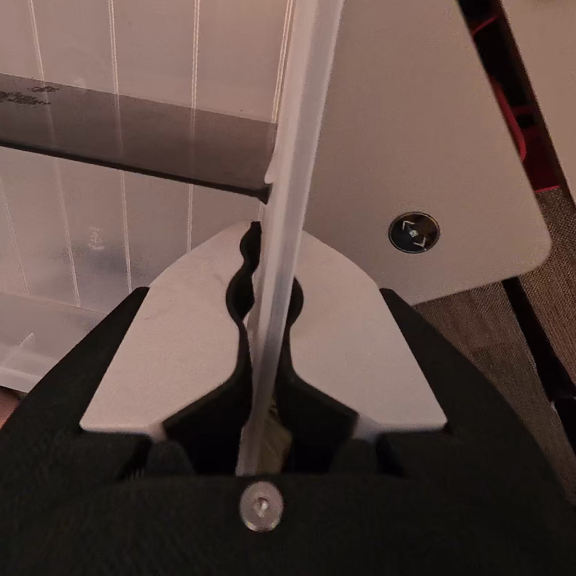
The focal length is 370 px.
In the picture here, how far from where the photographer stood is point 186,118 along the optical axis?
17.1 centimetres

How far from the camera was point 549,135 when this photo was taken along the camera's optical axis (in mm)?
243

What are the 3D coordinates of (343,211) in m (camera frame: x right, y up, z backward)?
(0.040, 0.060, -0.278)

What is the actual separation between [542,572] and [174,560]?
0.151 ft

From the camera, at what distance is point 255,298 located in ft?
0.344

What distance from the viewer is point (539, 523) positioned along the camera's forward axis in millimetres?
58

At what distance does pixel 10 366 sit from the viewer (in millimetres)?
198

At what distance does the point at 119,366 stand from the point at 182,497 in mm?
32

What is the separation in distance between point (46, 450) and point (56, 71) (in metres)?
0.150

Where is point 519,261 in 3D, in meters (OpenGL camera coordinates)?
(0.162, 0.021, -0.273)

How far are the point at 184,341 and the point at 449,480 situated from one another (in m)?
0.054

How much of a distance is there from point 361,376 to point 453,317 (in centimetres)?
120.4

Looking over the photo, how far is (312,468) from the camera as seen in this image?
393 mm

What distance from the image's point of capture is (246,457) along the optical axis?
0.117 m

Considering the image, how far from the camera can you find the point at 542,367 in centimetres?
55.2

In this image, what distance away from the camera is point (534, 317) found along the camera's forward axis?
0.621m

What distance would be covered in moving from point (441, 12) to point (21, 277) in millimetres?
277

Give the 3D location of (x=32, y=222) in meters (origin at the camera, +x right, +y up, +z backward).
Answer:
(-0.132, 0.035, -0.180)
